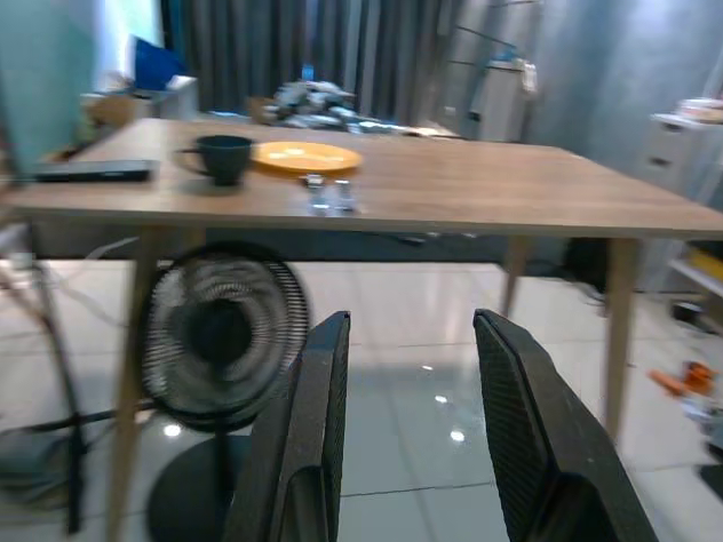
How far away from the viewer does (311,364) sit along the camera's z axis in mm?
84

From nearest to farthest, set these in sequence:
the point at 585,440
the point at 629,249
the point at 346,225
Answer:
1. the point at 585,440
2. the point at 346,225
3. the point at 629,249

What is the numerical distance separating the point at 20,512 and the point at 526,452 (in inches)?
43.68

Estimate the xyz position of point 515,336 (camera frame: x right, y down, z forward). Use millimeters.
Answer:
(29, 12, 89)

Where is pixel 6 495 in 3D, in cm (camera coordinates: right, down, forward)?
(-67.4, 42.7, 88.9)

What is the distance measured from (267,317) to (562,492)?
70.4 centimetres

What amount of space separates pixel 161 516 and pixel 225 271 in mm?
501

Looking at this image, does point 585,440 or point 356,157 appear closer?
point 585,440

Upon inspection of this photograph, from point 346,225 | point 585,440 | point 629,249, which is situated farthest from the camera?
point 629,249

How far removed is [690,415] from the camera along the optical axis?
4.162 ft

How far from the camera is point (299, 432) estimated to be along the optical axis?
7.0cm

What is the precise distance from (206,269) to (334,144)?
420 millimetres

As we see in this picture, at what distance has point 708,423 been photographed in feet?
4.007

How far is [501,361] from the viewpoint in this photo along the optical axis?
0.278 feet

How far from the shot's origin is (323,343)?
0.300 feet

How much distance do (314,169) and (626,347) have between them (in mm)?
634

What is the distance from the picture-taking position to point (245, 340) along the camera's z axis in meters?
0.726

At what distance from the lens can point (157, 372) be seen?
66.7 cm

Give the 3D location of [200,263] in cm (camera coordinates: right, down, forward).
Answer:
(-24.1, -1.2, 69.8)

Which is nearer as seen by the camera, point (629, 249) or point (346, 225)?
point (346, 225)

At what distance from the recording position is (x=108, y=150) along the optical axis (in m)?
0.753

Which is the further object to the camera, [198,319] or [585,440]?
[198,319]
